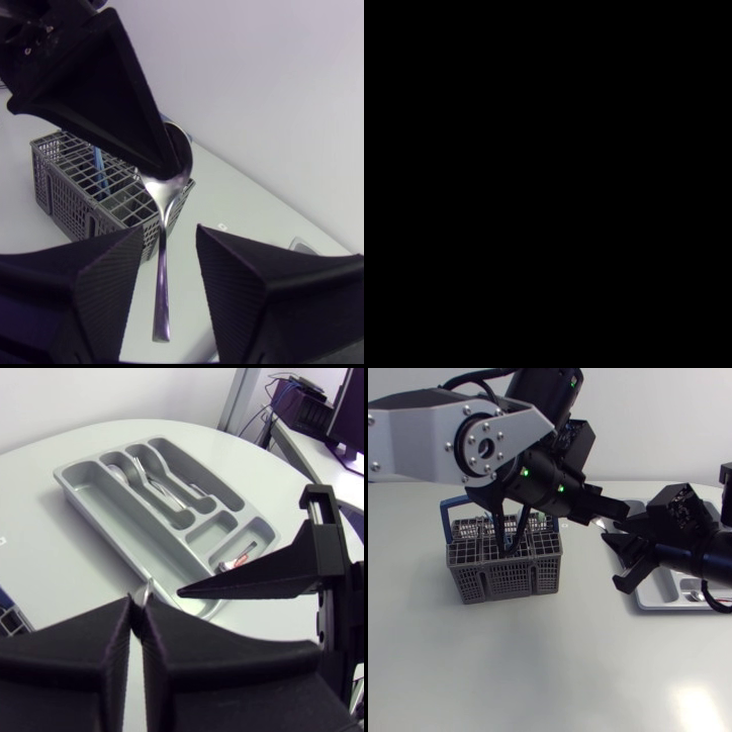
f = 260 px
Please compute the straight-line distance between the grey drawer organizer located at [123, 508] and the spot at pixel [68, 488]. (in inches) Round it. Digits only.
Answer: 4
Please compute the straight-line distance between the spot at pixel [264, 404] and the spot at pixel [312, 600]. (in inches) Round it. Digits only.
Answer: 46
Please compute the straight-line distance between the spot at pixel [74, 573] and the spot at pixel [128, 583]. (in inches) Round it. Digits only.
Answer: 3
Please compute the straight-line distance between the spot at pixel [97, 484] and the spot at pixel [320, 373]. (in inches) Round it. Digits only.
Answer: 68
